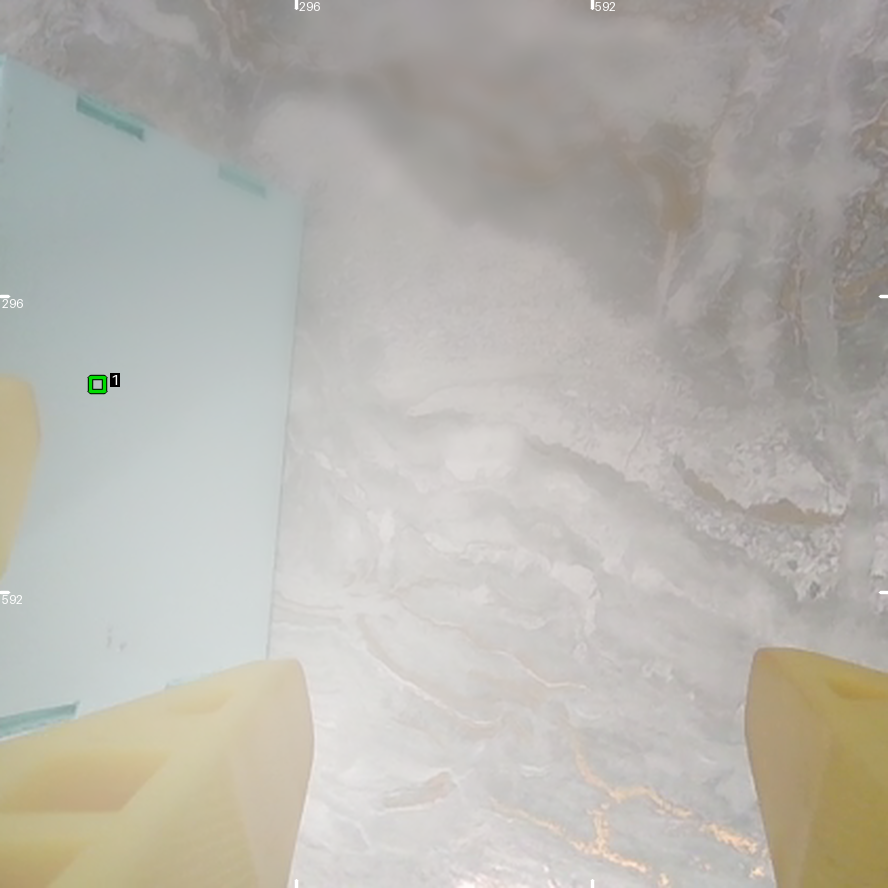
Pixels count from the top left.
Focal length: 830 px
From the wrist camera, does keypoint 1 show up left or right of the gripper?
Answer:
left
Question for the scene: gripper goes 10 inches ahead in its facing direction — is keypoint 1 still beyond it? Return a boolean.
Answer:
false
